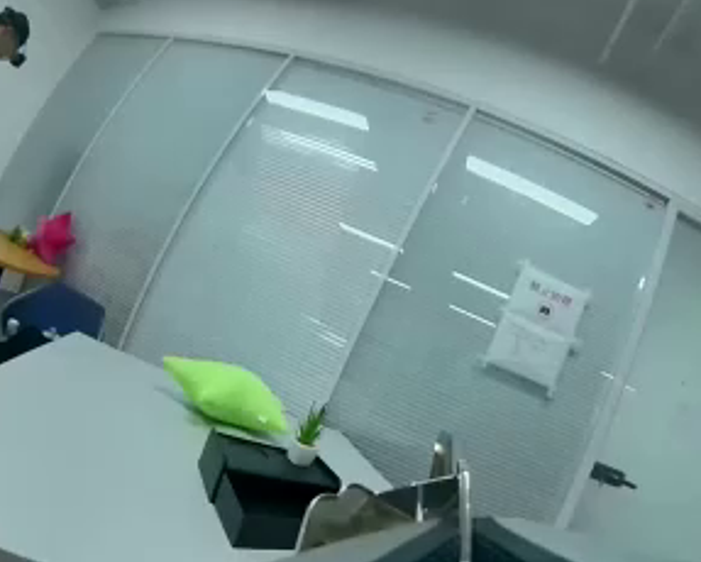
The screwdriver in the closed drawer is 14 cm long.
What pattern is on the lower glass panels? Thin horizontal stripes
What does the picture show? A tilted view of an office with a table holding a green cushion, a black box and a small potted plant, in front of a glass partition.
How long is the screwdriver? The screwdriver is 14 cm long.
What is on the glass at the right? Taped paper sheets
How far away from the viewer does point (594, 482) sit? 43.2 inches.
